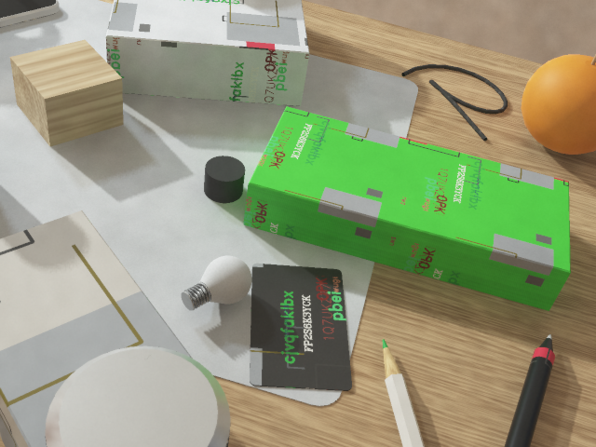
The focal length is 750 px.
how far away is the block @ 67,91 from the camera in this shot
A: 274.6 centimetres
B: 153.9 centimetres
C: 48.4 centimetres
D: 86.3 centimetres
Answer:
C
distance camera the cap @ 223,179
A: 25.0 centimetres
B: 89.4 centimetres
C: 47.2 centimetres
Answer:
C
how far away is the spot at pixel 118,402 from the block @ 67,91
A: 63.4 centimetres
B: 90.1 centimetres
C: 31.3 centimetres
D: 44.5 centimetres
Answer:
C
What is the distance between the camera and the spot at pixel 467,359?
A: 42.0 centimetres
B: 380.9 centimetres
C: 87.5 centimetres
D: 182.6 centimetres
Answer:
A
Which has more distance from the camera: the spot at pixel 269,358 or the spot at pixel 182,125?
A: the spot at pixel 182,125
B: the spot at pixel 269,358
Answer:
A
Can you tell me which is farther away, the spot at pixel 369,239 or the spot at pixel 122,328?
A: the spot at pixel 122,328
B: the spot at pixel 369,239
Answer:
B
Of the spot at pixel 118,402 and the box @ 413,208, which sits deeper in the scene?
A: the box @ 413,208
B: the spot at pixel 118,402
Answer:
A
how far away is the spot at pixel 297,361 from the camera in this shot
A: 40.1 centimetres
B: 85.8 centimetres
Answer:
A
